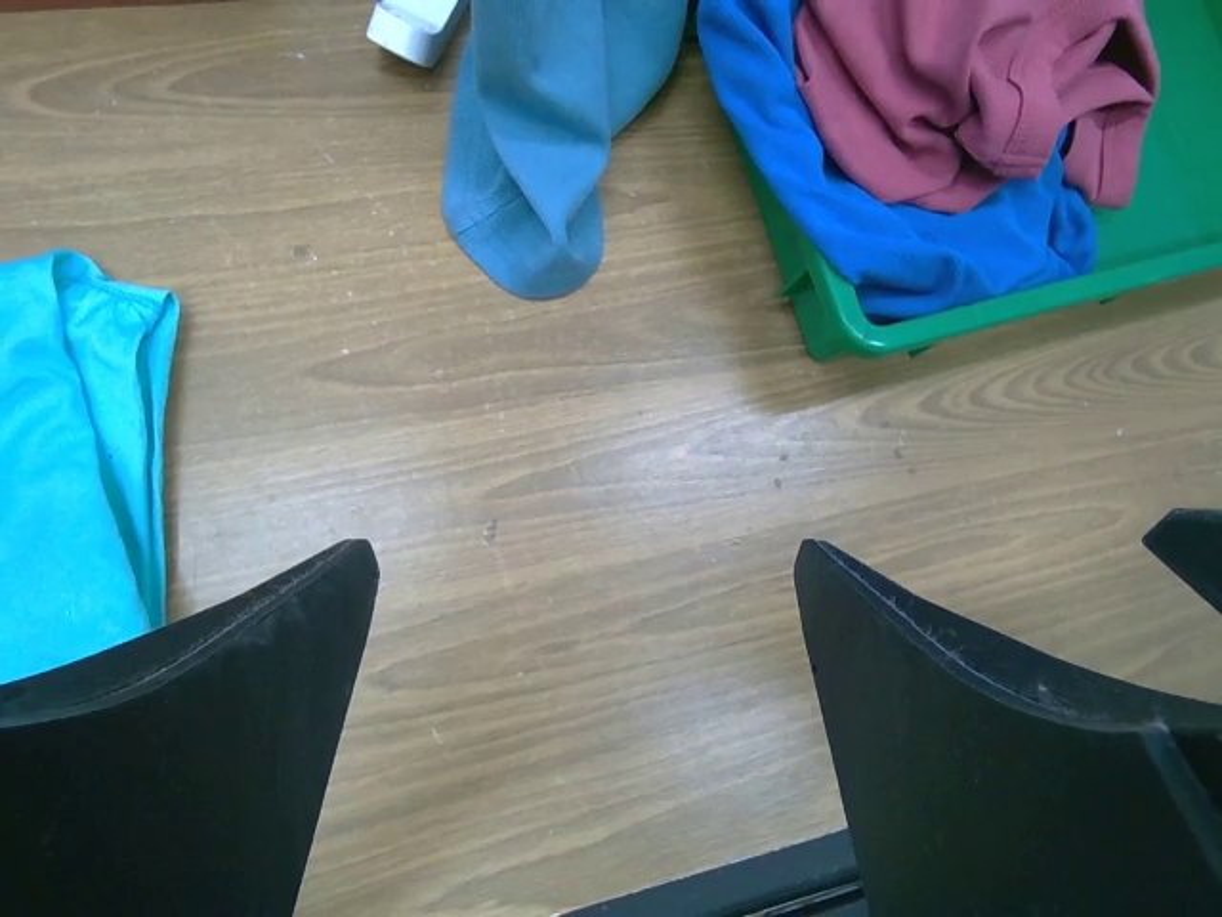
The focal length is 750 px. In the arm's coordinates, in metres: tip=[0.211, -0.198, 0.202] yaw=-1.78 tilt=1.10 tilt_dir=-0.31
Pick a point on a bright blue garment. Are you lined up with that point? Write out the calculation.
Bright blue garment: at (86, 339)
Where the gripper would land if it went straight down: (512, 599)
Gap right in the image ≈ -0.176 m
Gap up in the image ≈ 0.101 m
Image right, in the arm's axes = (cos(yaw), sin(yaw)) = (cos(-1.78), sin(-1.78)) = (-0.208, -0.978)
Image up, in the arm's axes = (-sin(yaw), cos(yaw)) = (0.978, -0.208)
Move = gap right * image right + gap up * image up = -0.176 * (-0.208, -0.978) + 0.101 * (0.978, -0.208) = (0.135, 0.151) m
Target = tip + move = (0.211, -0.198) + (0.135, 0.151) = (0.346, -0.047) m
Length of the move = sqrt(0.135^2 + 0.151^2) = 0.203 m
Lined up (within 0.02 m)? 0.203 >= 0.02, so no
